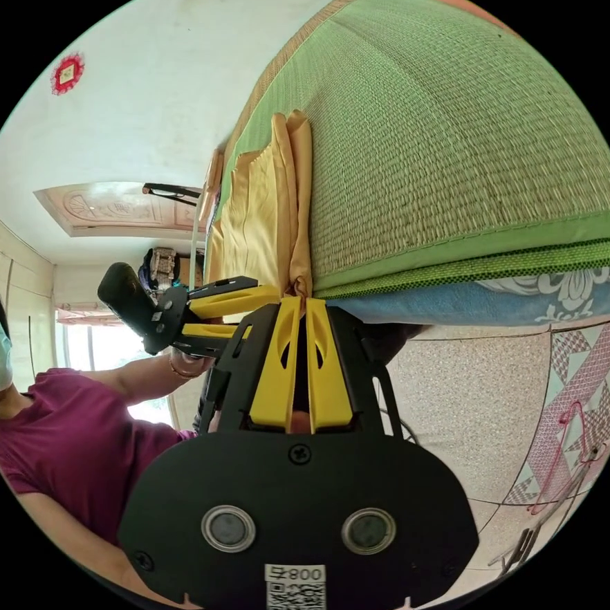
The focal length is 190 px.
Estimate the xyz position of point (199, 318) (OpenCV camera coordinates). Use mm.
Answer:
(-113, 14, 190)

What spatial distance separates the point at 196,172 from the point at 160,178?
0.925ft

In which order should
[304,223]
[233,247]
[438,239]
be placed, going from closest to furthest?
[438,239]
[304,223]
[233,247]

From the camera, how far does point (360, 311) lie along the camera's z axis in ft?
0.56

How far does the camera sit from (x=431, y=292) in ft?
0.35

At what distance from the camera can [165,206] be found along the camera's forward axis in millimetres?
1387

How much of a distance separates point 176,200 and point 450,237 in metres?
1.78

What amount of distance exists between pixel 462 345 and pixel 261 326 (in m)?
0.62

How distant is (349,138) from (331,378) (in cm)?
21.3

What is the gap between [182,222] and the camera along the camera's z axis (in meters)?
1.73

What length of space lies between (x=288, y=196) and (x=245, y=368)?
0.634 feet

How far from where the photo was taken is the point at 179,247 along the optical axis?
6.860ft

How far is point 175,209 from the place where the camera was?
1.48 m

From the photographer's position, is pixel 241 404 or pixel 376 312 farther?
pixel 376 312

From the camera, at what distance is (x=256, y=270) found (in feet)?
0.95

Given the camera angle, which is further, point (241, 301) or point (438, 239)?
point (241, 301)

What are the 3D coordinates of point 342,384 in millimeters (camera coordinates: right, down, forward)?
(15, 31, 71)

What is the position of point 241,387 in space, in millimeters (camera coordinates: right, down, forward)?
(-24, 31, 66)

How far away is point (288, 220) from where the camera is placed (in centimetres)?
19.5

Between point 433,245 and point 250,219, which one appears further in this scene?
point 250,219

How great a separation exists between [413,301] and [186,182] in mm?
1584

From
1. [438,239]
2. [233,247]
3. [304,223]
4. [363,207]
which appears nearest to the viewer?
[438,239]

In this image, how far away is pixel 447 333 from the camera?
49.5 centimetres
